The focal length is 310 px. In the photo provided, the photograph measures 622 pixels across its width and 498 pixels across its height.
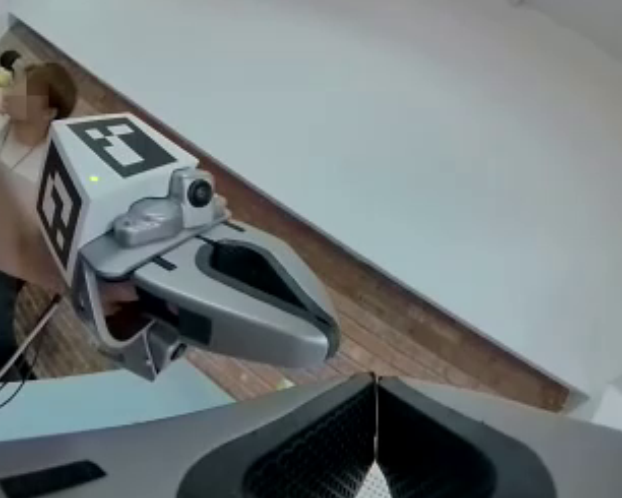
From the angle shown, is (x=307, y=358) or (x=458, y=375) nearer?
(x=307, y=358)

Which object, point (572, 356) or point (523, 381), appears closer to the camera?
point (572, 356)

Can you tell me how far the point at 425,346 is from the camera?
101.1 cm

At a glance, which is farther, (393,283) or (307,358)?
(393,283)

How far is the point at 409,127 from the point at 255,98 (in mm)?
638

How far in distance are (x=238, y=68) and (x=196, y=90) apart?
0.695 ft

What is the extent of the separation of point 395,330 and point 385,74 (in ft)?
3.34

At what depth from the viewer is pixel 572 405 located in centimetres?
80.8

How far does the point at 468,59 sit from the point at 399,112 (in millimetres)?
461

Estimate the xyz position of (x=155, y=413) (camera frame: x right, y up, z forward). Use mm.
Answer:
(-413, -424, 742)

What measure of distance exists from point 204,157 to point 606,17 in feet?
7.00

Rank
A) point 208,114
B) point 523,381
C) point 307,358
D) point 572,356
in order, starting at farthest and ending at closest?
point 208,114 → point 523,381 → point 572,356 → point 307,358

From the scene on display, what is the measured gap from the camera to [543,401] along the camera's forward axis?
88.0cm

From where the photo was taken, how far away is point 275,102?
1167mm

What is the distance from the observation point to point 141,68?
137.2 cm

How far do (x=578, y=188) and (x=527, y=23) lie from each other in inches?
38.26

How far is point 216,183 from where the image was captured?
128.6 cm

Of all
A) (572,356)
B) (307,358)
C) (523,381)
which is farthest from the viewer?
(523,381)

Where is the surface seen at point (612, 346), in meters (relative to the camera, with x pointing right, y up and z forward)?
(1.025, -0.375, 0.740)

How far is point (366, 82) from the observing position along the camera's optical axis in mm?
1125

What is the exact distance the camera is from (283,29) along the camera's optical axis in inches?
49.96

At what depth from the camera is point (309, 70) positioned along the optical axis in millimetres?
1182

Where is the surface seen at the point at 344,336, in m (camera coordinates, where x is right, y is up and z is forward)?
(0.112, -0.310, 1.072)
